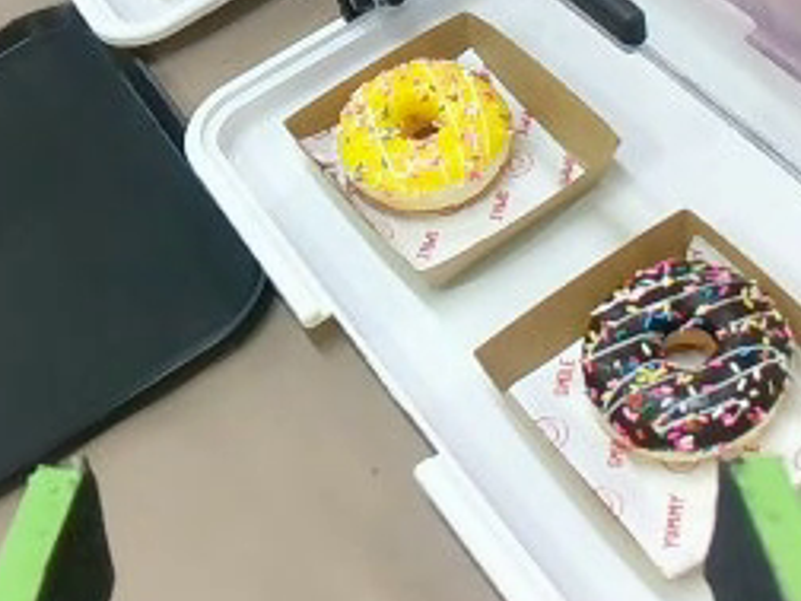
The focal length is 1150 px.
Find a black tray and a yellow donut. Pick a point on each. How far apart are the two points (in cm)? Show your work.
Black tray: pixel (20, 259), depth ≈ 66.2 cm
Yellow donut: pixel (421, 138), depth ≈ 61.6 cm
Offset in the image plane ≈ 24.7 cm
Depth offset = 66.2 − 61.6 = 4.6 cm
Distance = √(offset in the image plane² + depth offset²) = √(24.7² + 4.6²) = 25.1 cm
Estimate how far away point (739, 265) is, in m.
0.508
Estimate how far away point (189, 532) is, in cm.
52.1
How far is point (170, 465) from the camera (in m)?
0.548
